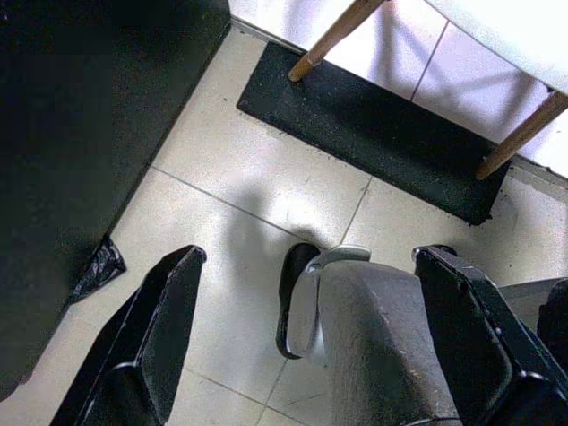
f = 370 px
### Straight-line distance, the tiled floor @ [240, 177] to the point at [100, 362]? (Unit: mm)
559 mm

### Find the distance between the tiled floor @ [240, 177] and the camera. (Unit: mm)
617 mm

### How far apart, point to point, are the point at [461, 152] and the point at [305, 29]? (Unit: mm)
332 mm

### Roughly how far is the point at [426, 30] from the point at [160, 235] in the actual scene? (Unit: mm)
558 mm

### depth of the point at [426, 30]
(Unit: mm)
603 mm

### What's the as-the-crow-flies distance from the point at [156, 240] to the point at [225, 148]? (Unit: mm)
191 mm

### Identify whichever of the point at [305, 29] and the point at [100, 362] lies farther from the camera.
The point at [305, 29]

